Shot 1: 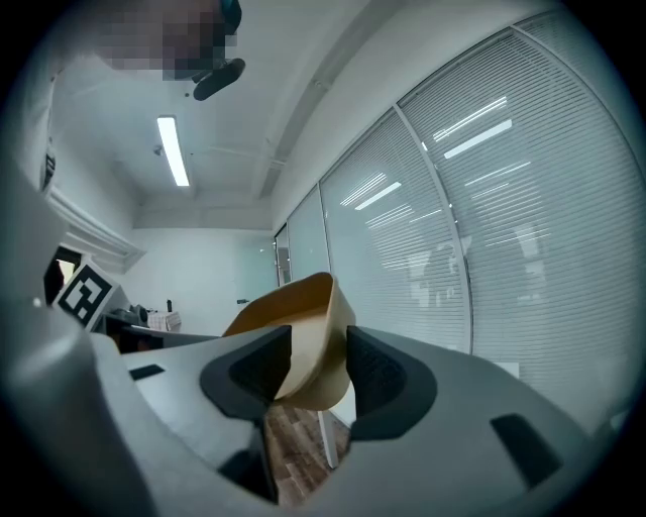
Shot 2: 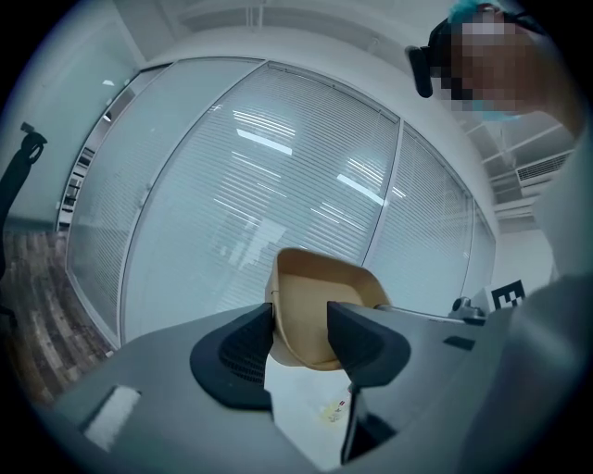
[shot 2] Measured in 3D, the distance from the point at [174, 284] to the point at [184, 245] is 7 inches.
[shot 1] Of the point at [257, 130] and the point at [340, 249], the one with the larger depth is the point at [257, 130].
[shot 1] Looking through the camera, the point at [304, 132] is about 75 inches away.
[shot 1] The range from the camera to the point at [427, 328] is 29 inches.
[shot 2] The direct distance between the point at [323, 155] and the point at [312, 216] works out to 13 inches.
